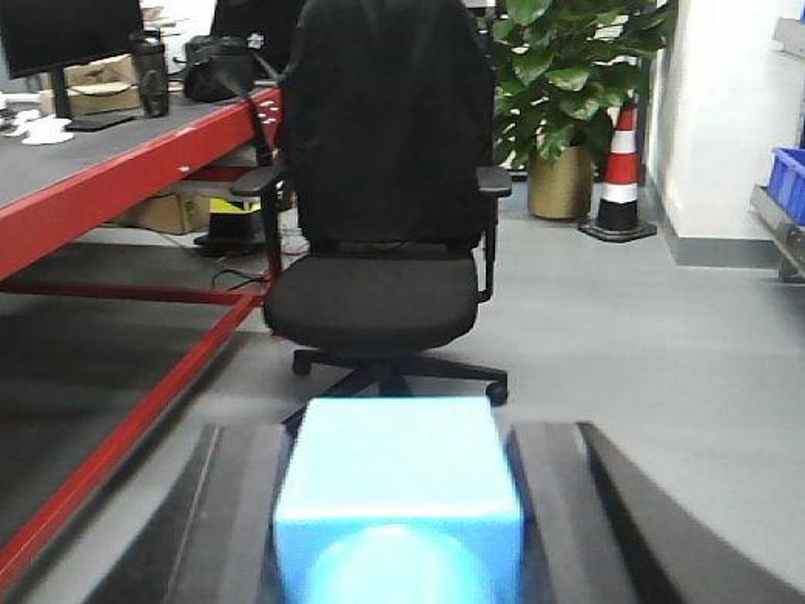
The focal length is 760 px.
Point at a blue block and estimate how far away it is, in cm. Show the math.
Location: (400, 509)
Endpoints: (275, 532), (522, 531)
Span in the image = √((522 - 275)² + (532 - 531)²) = 247 px
Actual span ≈ 2.8 cm
Depth = focal length × actual span / span in the image = 760 × 2.8 / 247 = 8.6 cm
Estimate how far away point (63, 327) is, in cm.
258.0
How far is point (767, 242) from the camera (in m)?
2.656
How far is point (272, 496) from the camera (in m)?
0.090
